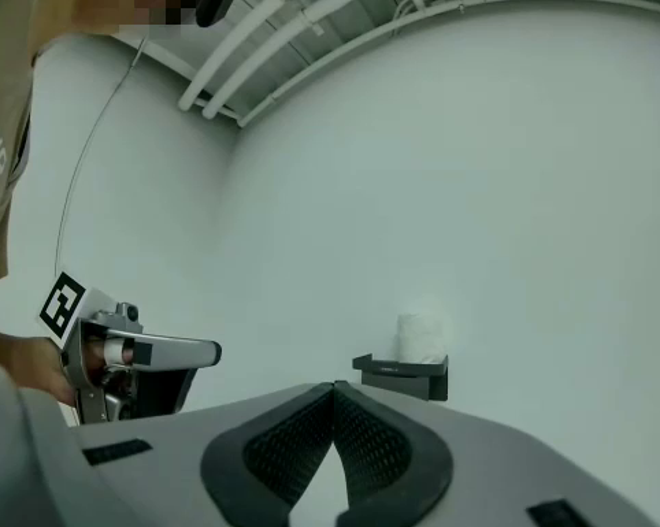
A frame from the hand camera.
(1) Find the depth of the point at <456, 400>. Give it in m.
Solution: 0.330 m
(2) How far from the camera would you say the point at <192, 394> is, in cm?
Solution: 86.8 cm
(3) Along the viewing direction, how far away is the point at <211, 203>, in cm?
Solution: 117.6 cm
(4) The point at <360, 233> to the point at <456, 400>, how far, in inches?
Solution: 18.3 in
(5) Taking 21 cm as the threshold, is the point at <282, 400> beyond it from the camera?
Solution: No
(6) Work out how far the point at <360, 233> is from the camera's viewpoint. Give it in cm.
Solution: 56.7 cm
